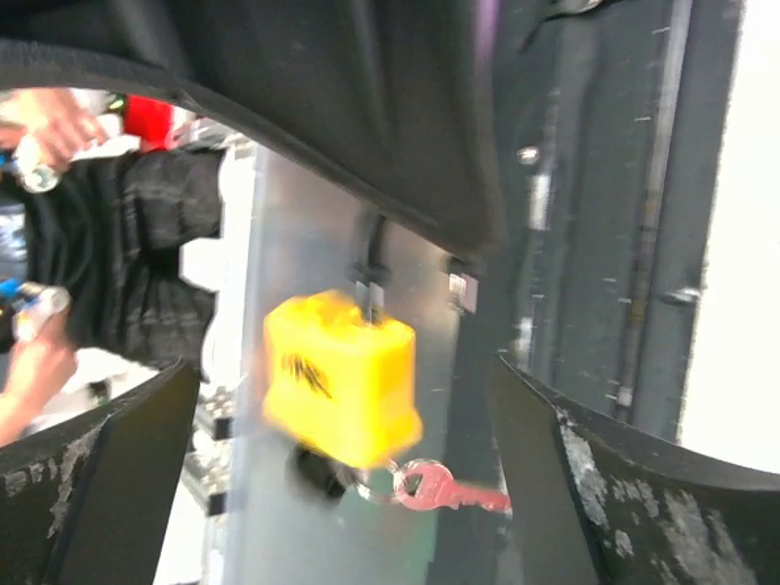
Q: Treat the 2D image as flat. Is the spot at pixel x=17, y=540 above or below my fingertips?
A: below
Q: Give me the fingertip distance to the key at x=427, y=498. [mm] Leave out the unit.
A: 52
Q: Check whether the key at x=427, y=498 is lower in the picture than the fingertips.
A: yes
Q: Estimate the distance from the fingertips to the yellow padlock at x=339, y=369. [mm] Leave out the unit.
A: 15
